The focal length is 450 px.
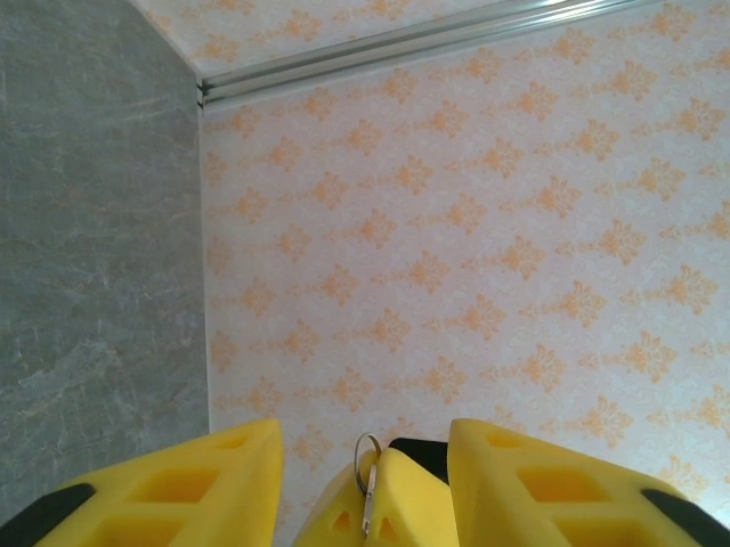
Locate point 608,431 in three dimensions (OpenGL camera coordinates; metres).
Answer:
(0.295, -0.186, -0.527)

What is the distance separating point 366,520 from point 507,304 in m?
0.50

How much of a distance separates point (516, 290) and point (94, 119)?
50.8 centimetres

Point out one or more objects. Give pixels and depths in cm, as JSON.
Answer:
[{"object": "key", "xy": [367, 507], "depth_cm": 11.3}]

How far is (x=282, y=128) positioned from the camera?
693 millimetres

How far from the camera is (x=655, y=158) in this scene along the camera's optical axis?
568 millimetres

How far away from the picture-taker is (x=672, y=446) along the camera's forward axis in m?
0.51

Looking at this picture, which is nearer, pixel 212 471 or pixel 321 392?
pixel 212 471

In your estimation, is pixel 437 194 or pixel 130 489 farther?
pixel 437 194

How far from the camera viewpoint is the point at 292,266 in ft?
2.12

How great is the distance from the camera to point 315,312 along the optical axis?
62.7 centimetres

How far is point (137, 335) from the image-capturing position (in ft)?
1.43

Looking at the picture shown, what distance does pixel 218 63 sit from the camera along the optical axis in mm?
674

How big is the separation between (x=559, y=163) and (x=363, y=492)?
58.5 cm

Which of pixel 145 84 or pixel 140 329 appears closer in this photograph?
pixel 140 329

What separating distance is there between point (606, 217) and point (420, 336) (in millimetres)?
283

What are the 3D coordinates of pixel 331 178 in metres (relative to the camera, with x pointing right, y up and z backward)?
(-0.041, 0.142, -0.661)

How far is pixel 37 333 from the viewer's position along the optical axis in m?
0.33
